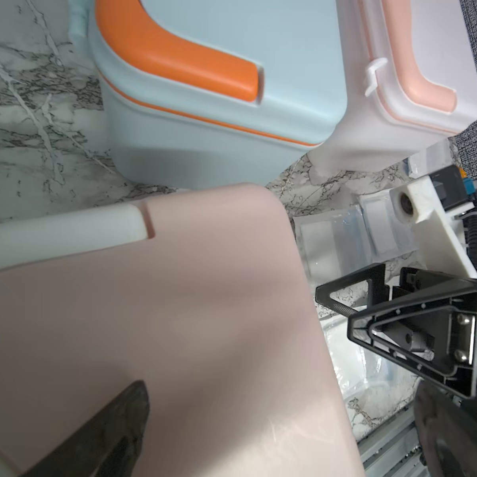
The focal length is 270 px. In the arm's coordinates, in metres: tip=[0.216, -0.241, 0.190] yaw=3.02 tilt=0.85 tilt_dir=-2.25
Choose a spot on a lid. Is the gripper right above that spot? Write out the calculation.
Lid: at (239, 63)
Where the gripper would land: (251, 381)
Offset right in the image ≈ -0.008 m
Offset up in the image ≈ 0.147 m
Image right, in the arm's axes = (cos(yaw), sin(yaw)) = (cos(3.02), sin(3.02)) = (-0.993, 0.121)
Image up, in the arm's axes = (-sin(yaw), cos(yaw)) = (-0.121, -0.993)
Move = offset right × image right + offset up × image up = -0.008 × (-0.993, 0.121) + 0.147 × (-0.121, -0.993) = (-0.010, -0.147) m
Target = tip + move = (0.216, -0.241) + (-0.010, -0.147) = (0.206, -0.388) m
Length of the move = √((-0.010)² + (-0.147)²) = 0.147 m
Lined up (within 0.02 m)? 0.147 ≥ 0.02, so no
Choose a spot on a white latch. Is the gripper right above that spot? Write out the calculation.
White latch: at (371, 82)
Where the gripper would land: (251, 381)
Offset right in the image ≈ 0.130 m
Offset up in the image ≈ 0.216 m
Image right, in the arm's axes = (cos(yaw), sin(yaw)) = (cos(3.02), sin(3.02)) = (-0.993, 0.121)
Image up, in the arm's axes = (-sin(yaw), cos(yaw)) = (-0.121, -0.993)
Move = offset right × image right + offset up × image up = 0.130 × (-0.993, 0.121) + 0.216 × (-0.121, -0.993) = (-0.155, -0.199) m
Target = tip + move = (0.216, -0.241) + (-0.155, -0.199) = (0.061, -0.440) m
Length of the move = √((-0.155)² + (-0.199)²) = 0.252 m
Lined up (within 0.02 m)? 0.252 ≥ 0.02, so no
